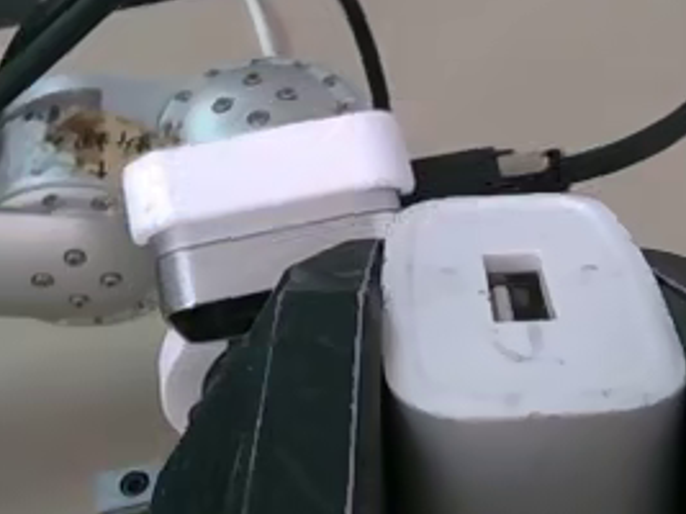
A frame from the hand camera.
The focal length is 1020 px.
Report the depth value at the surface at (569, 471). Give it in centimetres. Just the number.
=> 7.0
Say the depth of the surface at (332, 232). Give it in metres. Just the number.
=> 0.162
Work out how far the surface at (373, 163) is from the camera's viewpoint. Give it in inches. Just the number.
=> 6.3
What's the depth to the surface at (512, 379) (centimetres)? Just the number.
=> 7.1
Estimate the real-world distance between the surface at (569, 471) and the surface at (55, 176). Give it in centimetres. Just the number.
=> 21.8
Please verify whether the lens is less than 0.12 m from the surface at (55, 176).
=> no
